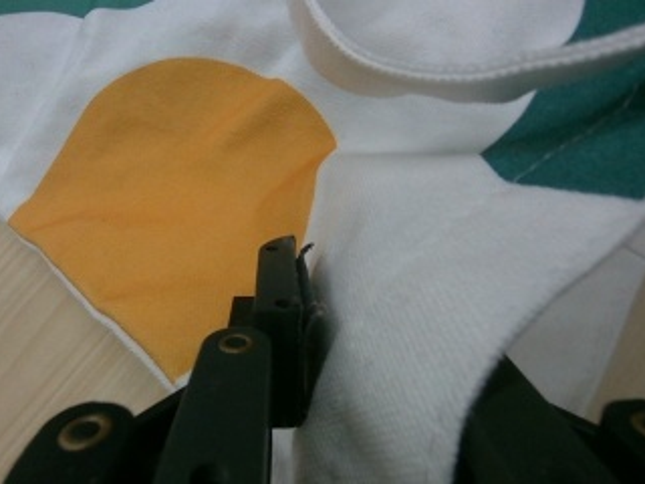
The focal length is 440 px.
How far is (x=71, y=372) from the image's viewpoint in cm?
15.2

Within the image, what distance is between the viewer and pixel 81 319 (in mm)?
163

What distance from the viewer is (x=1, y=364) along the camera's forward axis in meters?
0.163

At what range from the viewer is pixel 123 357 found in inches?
5.85

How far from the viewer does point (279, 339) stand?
8.0 cm

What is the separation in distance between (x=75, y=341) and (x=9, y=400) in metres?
0.032

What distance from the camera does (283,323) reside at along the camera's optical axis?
0.079m

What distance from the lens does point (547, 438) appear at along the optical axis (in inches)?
2.17

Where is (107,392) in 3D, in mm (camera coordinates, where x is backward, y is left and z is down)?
(-145, 74, 52)

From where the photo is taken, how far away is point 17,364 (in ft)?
0.527

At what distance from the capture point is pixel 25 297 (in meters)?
0.176

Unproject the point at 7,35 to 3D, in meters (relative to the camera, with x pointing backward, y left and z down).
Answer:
(-0.221, 0.170, -0.112)

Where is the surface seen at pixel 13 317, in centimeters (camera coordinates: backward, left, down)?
(-17.3, 13.0, 3.2)
